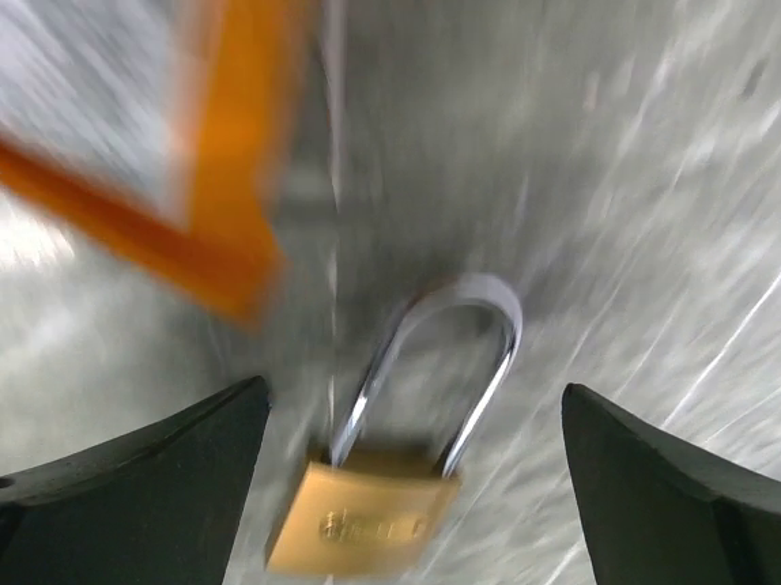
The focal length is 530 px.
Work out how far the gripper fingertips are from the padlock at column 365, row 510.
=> 1.9 inches
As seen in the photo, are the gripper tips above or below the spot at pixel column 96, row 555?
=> above
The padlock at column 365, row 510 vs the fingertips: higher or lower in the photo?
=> lower
